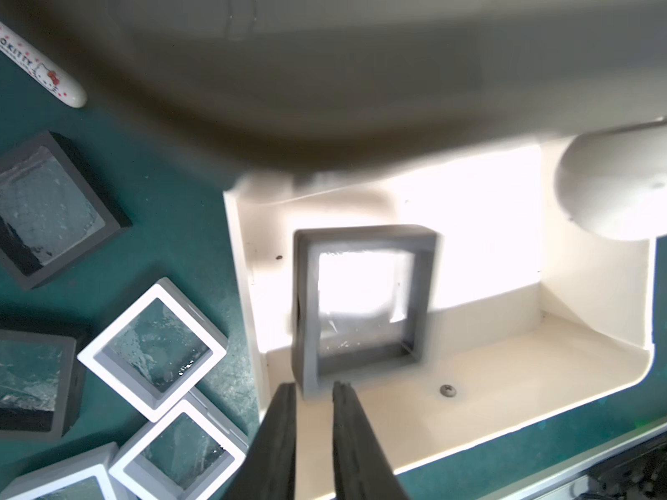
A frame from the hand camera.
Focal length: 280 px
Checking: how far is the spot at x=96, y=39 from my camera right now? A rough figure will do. approx. 7 inches
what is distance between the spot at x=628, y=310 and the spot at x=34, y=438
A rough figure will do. approx. 15 inches
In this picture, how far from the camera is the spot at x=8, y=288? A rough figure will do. approx. 7 inches
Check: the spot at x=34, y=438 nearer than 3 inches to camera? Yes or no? no
